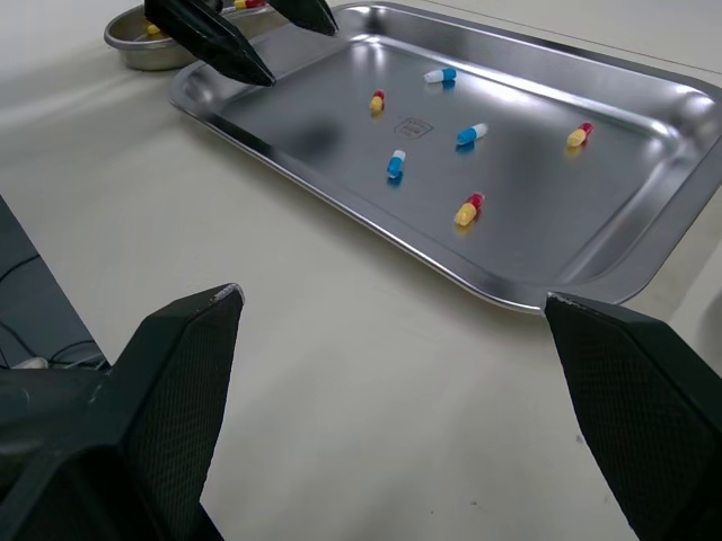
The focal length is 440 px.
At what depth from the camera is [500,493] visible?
135 mm

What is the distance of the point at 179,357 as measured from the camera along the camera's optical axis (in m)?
0.068

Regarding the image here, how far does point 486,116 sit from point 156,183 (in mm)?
212

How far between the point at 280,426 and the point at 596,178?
0.205 meters

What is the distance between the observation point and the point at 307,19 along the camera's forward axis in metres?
0.295

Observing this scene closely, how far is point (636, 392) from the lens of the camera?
0.231ft

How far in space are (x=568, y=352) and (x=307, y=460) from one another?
0.309 ft

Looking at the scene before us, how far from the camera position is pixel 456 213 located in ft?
0.738

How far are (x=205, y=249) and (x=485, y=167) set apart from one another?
159mm

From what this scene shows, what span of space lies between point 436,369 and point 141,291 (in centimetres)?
14.0

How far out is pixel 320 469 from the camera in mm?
145

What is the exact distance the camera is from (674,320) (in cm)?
17.3

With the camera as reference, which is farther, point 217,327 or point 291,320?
point 291,320

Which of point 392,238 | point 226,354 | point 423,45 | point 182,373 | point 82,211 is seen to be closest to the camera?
point 182,373

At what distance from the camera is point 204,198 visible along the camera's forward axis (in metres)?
0.249

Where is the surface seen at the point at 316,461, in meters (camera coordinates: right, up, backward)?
(-0.015, -0.063, -0.147)

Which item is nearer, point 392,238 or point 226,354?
point 226,354

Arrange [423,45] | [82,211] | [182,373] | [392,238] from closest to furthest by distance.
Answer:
[182,373], [392,238], [82,211], [423,45]

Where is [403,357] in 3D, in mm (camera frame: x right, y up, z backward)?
(16, -33, -171)

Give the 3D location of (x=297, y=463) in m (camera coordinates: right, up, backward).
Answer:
(-0.022, -0.064, -0.146)

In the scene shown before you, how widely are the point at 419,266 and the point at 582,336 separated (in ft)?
0.383

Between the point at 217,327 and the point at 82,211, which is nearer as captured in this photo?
the point at 217,327

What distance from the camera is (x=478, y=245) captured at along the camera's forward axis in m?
0.209
